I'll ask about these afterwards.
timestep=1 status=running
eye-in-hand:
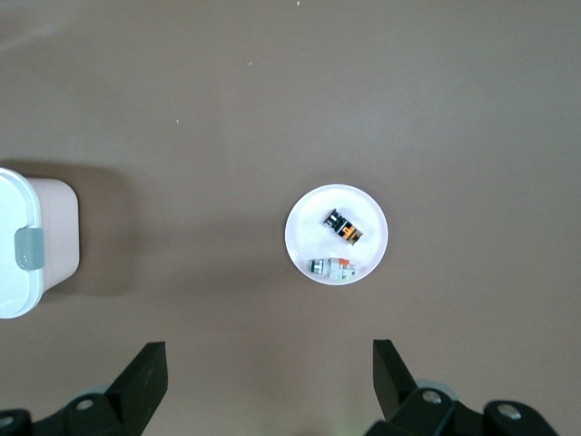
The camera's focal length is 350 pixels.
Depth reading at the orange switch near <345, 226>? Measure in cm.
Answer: Around 62.1 centimeters.
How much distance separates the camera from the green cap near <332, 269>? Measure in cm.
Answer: Around 63.1 centimeters.
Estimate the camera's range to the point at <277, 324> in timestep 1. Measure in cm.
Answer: Around 69.1 centimeters.
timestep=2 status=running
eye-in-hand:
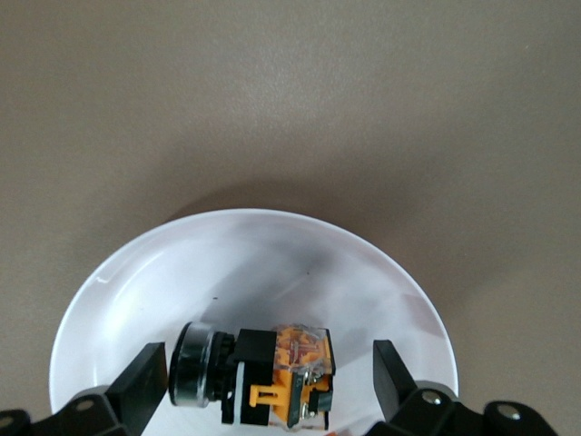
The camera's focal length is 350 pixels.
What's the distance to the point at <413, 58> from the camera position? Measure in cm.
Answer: Around 15.2 centimeters.
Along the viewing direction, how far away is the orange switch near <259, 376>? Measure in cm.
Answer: Around 14.3 centimeters.
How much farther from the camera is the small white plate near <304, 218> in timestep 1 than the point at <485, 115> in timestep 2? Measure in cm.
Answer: 49.5 centimeters.
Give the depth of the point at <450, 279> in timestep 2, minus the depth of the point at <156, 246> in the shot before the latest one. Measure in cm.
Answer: -51.0 centimeters.
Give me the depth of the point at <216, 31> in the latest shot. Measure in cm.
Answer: Around 15.0 centimeters.
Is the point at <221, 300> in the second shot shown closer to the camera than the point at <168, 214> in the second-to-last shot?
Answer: Yes.
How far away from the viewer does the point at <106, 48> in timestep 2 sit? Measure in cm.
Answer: Around 15.1 centimeters.
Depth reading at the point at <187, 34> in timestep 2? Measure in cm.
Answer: Around 15.0 centimeters.
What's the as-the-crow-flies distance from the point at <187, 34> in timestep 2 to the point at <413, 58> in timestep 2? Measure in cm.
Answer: Around 9.8 centimeters.
